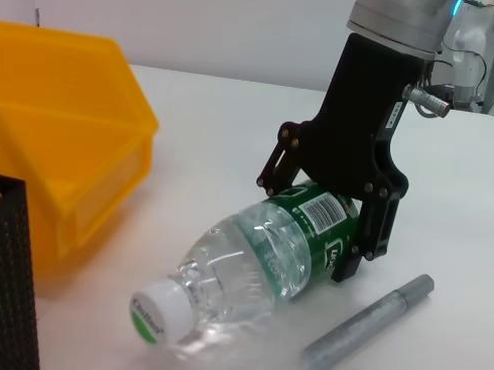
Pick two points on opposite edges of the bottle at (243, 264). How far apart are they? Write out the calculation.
True size: about 5.3 cm
Edges: (217, 225), (274, 309)
Apparent size = sqrt((274 - 217)^2 + (309 - 225)^2) = 102 px
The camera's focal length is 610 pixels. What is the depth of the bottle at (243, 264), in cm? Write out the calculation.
Depth = focal length * true size / apparent size = 610 * 5.3 / 102 = 31.7 cm
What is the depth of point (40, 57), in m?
0.445
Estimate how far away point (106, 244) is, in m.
0.417
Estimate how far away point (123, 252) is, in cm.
41.1
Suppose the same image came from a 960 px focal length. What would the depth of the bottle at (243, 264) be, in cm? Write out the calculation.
Depth = focal length * true size / apparent size = 960 * 5.3 / 102 = 49.9 cm
